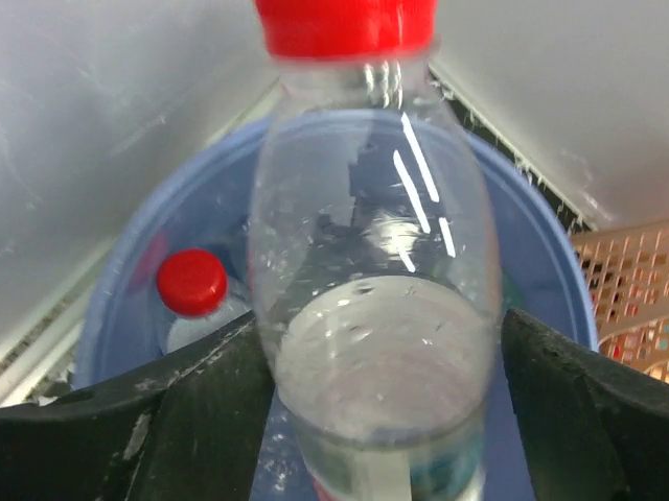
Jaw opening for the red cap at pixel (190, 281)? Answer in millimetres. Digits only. 31
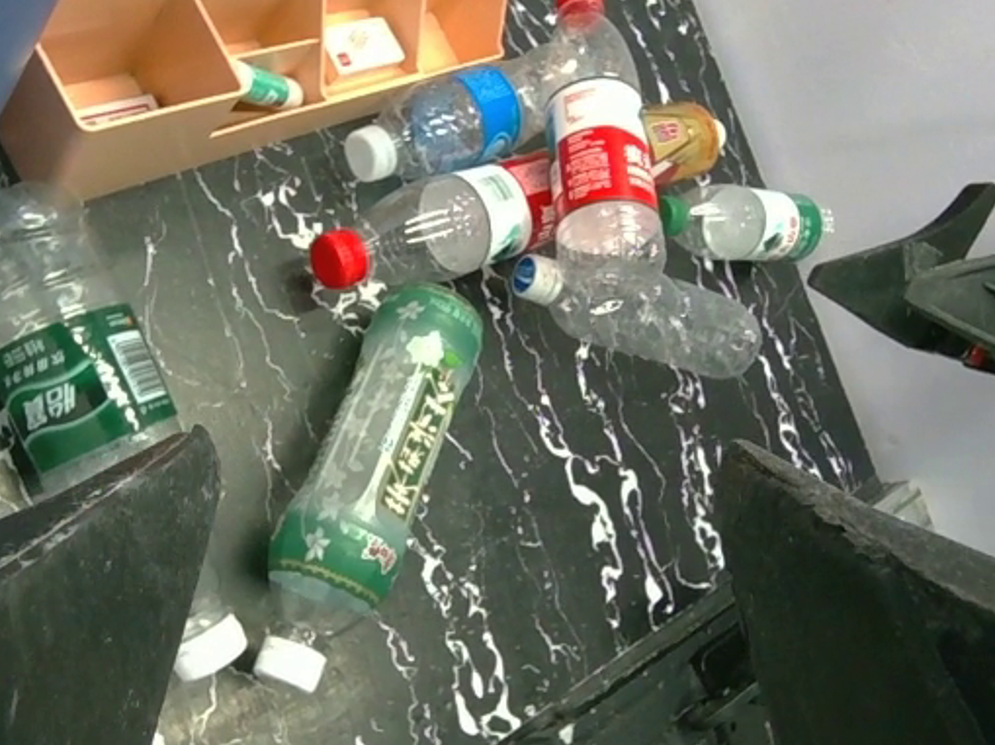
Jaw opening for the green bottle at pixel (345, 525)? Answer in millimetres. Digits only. 54
